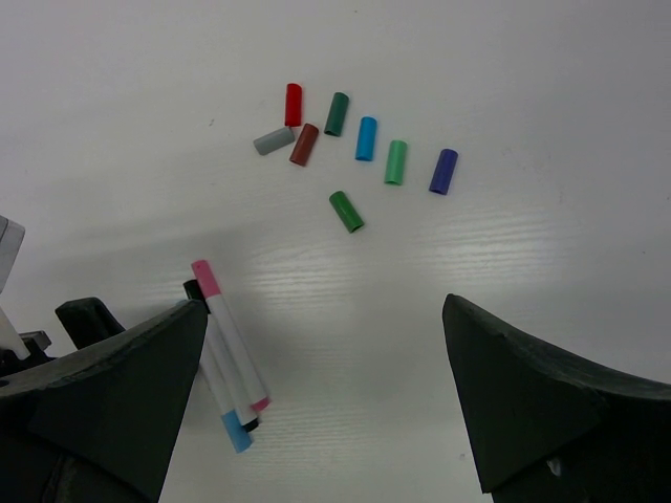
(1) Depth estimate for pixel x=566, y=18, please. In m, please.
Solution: That's 0.286 metres.
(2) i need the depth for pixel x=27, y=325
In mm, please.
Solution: Approximately 353 millimetres.
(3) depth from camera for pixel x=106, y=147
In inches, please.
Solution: Roughly 13.8 inches from the viewpoint.
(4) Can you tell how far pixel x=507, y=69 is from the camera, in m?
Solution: 0.291 metres or so.
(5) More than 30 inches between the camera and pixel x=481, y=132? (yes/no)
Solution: No.
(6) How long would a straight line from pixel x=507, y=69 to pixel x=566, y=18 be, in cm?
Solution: Approximately 5.2 centimetres.
